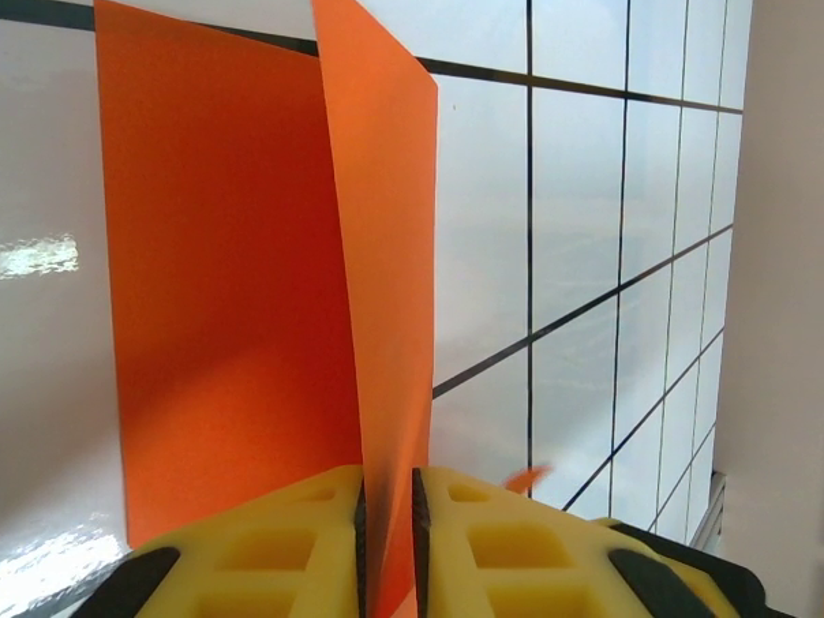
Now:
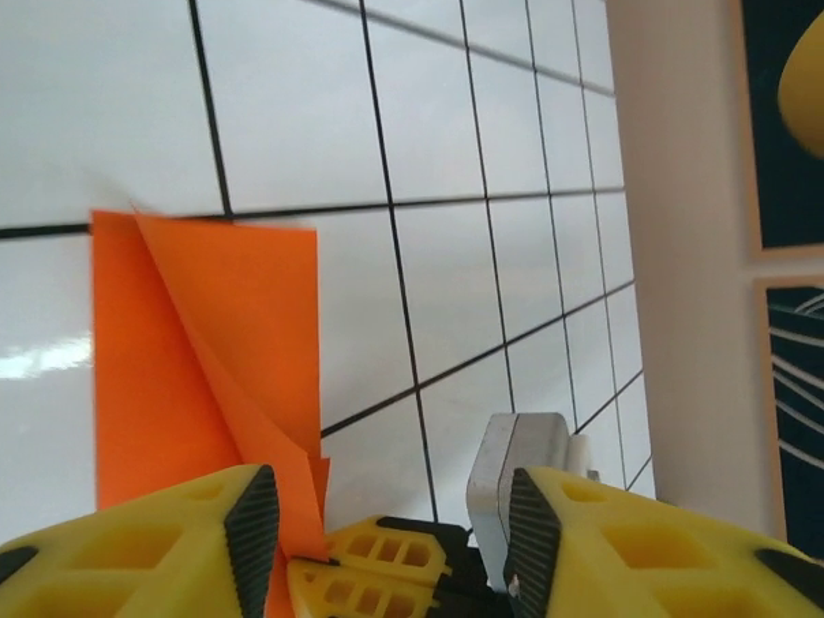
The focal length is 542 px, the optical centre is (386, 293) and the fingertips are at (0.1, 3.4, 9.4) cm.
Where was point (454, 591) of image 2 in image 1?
out of view
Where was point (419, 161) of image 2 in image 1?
[564, 31]
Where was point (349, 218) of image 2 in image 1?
[482, 92]
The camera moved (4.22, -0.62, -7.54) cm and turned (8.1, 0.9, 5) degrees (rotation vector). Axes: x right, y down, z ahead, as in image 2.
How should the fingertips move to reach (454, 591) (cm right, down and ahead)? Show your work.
In image 1: out of view, so can't triangulate
Estimated depth ≈ 18.6 cm
Right of the camera = (x − centre x) × depth ÷ focal length = (454 − 386) × 18.6 ÷ 542 = 2.3 cm
Down from the camera = (y − centre y) × depth ÷ focal length = (591 − 293) × 18.6 ÷ 542 = 10.2 cm
Offset = (right, down, depth) − fingertips = (2.3, 10.2, 18.6) − (0.1, 3.4, 9.4) = (2.2, 6.8, 9.2) cm
Is that point where the fingertips would close? no
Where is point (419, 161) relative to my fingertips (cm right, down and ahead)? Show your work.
In image 1: (564, 31)
Lens distortion: small
Without the rotation = (564, 31) rotated by (-8.1, -0.9, -5) degrees = (526, 108)
Disparity in x = 526 − 419 = 107 px
Pixels from centre = 526 − 386 = 140 px
Depth = (focal length × move right − pixels from centre × move ahead) ÷ disparity = (542 × 4.22 − 140 × (-7.54)) ÷ 107 = (2287.24 − (-1055.6)) ÷ 107 = 3342.84 ÷ 107 = 31.2 cm
Right of the camera = (x − centre x) × depth ÷ focal length = (419 − 386) × 31.2 ÷ 542 = 1.9 cm
Down from the camera = (y − centre y) × depth ÷ focal length = (161 − 293) × 31.2 ÷ 542 = -7.6 cm
Offset = (right, down, depth) − fingertips = (1.9, -7.6, 31.2) − (0.1, 3.4, 9.4) = (1.8, -11.0, 21.8) cm
Is that point where the fingertips would close? no
